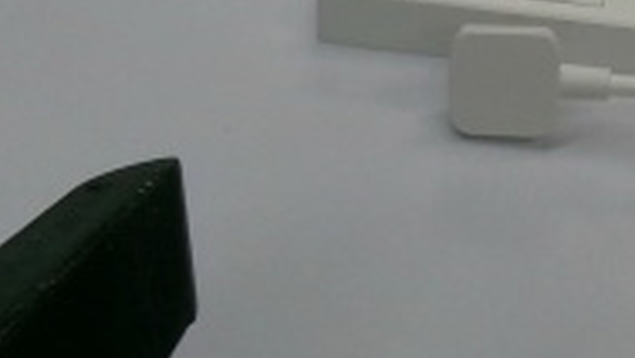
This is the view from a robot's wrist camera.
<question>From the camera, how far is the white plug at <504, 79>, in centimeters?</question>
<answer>I'd estimate 23.2 centimeters.</answer>
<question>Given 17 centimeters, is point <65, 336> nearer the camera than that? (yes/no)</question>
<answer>yes</answer>
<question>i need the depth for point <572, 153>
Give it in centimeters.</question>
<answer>Approximately 23.9 centimeters.</answer>
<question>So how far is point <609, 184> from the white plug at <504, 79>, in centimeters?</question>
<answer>Estimated: 4.8 centimeters.</answer>
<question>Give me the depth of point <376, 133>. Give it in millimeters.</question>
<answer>251 millimeters.</answer>
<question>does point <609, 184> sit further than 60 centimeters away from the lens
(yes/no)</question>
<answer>no</answer>
